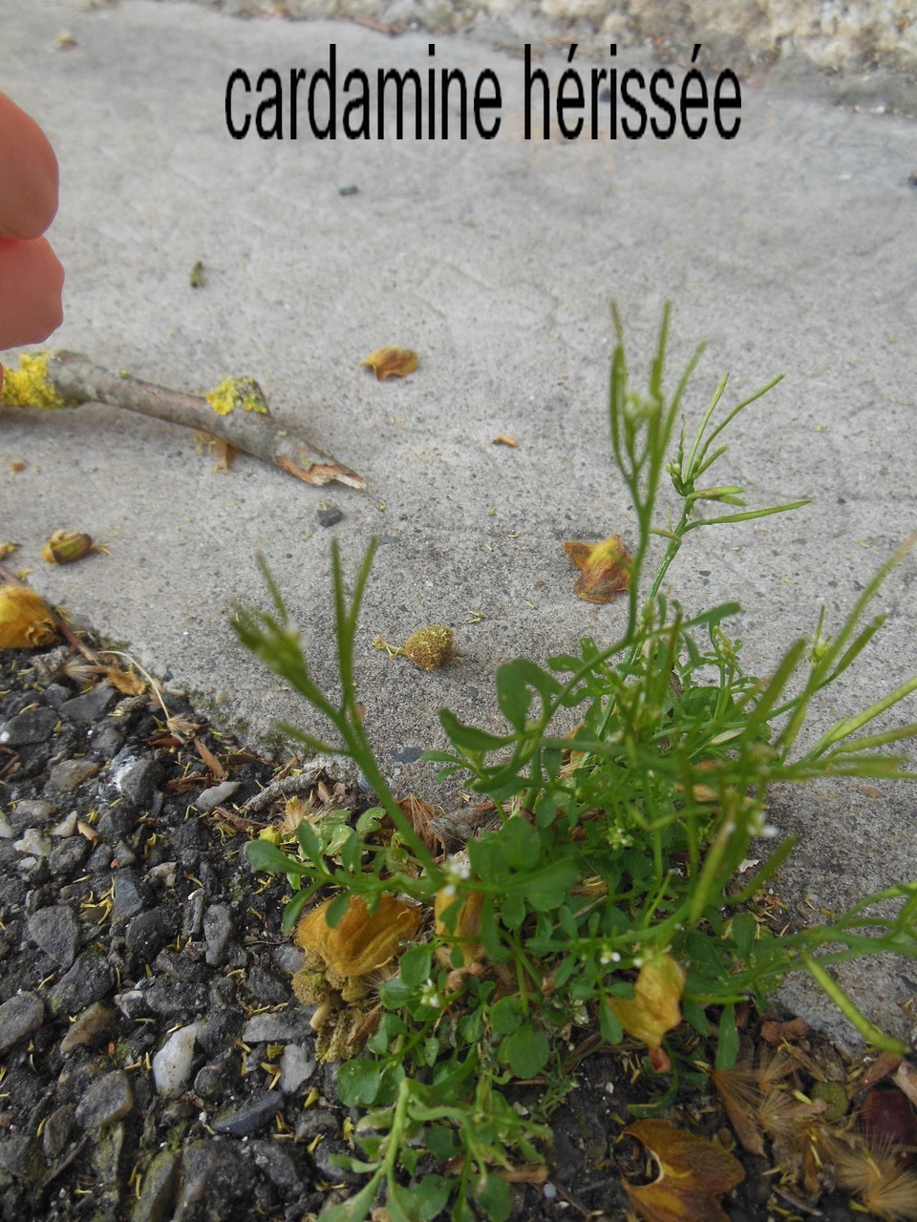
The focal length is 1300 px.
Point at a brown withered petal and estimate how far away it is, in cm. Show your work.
Position in the image: (359, 934)
Opposite edges: (301, 946), (423, 917)
Span in the image = sqrt((423 - 301)**2 + (946 - 917)**2) = 125 px
Actual span ~ 1.6 cm
Distance = focal length * actual span / span in the image = 1300 * 1.6 / 125 = 16.6 cm
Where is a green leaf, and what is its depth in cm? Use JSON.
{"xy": [468, 734], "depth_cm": 14.2}
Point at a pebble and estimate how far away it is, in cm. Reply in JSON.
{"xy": [175, 1061], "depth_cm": 16.8}
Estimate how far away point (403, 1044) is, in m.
0.159
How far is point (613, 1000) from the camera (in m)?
0.153
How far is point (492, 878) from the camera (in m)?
0.149
